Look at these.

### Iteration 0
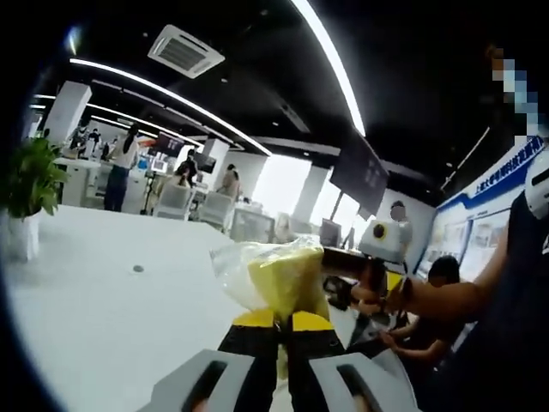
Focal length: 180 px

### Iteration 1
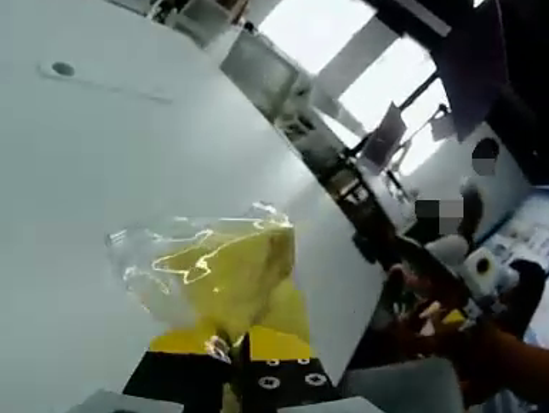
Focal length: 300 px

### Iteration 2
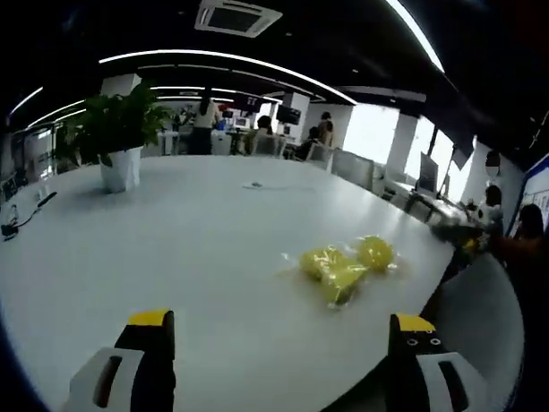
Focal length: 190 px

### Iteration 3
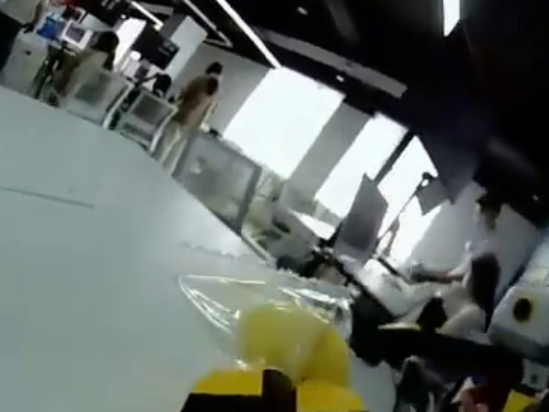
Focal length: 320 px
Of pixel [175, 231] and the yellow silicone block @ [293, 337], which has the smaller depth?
Looks like the yellow silicone block @ [293, 337].

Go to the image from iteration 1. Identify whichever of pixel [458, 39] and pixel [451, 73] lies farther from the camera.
Pixel [451, 73] is the more distant one.

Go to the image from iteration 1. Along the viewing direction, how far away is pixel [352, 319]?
It's roughly 0.51m from the lens.

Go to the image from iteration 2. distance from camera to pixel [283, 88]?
Looks like 5.06m.

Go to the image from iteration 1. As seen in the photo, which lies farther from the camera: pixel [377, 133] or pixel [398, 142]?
Pixel [398, 142].

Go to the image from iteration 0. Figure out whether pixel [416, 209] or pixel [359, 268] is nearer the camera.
Pixel [359, 268], I think.

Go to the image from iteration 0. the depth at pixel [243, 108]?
That's 3.03m.

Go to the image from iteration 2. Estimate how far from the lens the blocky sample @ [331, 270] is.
The camera is 0.25m from the blocky sample @ [331, 270].

